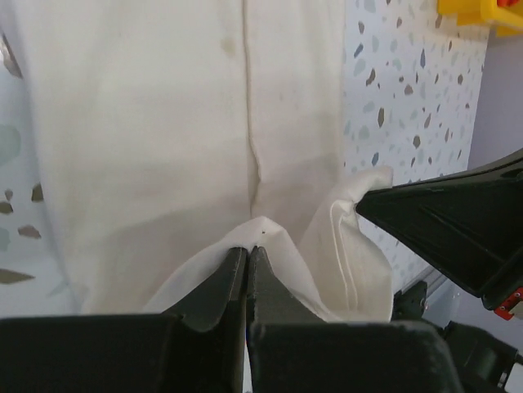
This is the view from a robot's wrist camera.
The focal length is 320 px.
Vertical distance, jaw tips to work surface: 8.6 centimeters
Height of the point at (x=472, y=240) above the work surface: 14.7 centimeters
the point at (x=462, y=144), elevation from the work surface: 0.0 centimeters
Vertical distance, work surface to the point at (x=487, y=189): 14.8 centimeters
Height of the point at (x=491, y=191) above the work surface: 15.0 centimeters
